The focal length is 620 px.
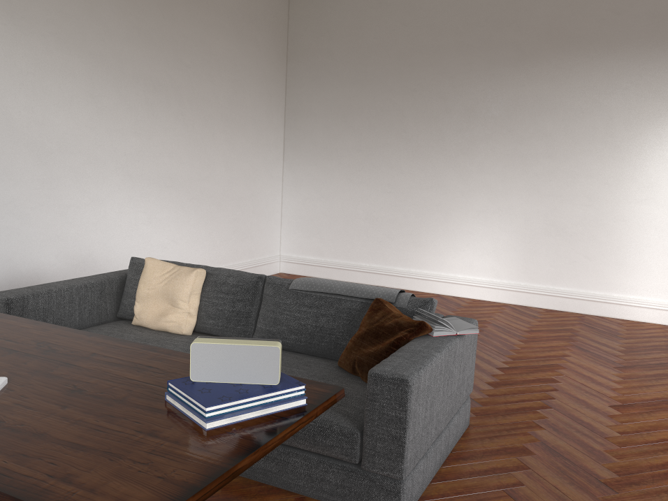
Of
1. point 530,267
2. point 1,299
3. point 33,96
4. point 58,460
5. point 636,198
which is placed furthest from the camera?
point 530,267

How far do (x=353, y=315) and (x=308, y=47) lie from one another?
211 inches

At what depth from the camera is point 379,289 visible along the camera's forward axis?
11.7 ft

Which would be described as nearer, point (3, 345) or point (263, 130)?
point (3, 345)

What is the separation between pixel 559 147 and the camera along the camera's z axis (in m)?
6.81

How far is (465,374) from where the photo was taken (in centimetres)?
341

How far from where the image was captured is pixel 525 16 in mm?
6834

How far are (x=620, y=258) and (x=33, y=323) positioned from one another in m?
5.92

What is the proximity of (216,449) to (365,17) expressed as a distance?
695cm

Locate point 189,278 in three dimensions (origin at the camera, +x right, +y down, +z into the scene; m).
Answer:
(-0.91, 0.18, 3.92)

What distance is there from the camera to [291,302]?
3738 mm

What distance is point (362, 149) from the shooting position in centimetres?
781

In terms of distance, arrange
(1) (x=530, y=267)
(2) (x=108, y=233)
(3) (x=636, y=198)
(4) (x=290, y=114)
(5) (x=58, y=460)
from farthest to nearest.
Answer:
1. (4) (x=290, y=114)
2. (1) (x=530, y=267)
3. (3) (x=636, y=198)
4. (2) (x=108, y=233)
5. (5) (x=58, y=460)

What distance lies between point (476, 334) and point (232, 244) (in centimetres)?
441

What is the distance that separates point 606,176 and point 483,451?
4.35m

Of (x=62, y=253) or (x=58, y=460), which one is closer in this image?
(x=58, y=460)

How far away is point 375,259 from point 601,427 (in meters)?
4.40

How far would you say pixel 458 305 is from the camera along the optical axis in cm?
695

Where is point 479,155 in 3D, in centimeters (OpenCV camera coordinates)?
(168, -110, 719)

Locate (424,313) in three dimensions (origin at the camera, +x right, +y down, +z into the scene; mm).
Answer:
(489, 340, 3342)

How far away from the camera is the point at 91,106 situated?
5.34 metres

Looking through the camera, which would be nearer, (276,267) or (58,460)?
(58,460)

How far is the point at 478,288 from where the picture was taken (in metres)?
7.32
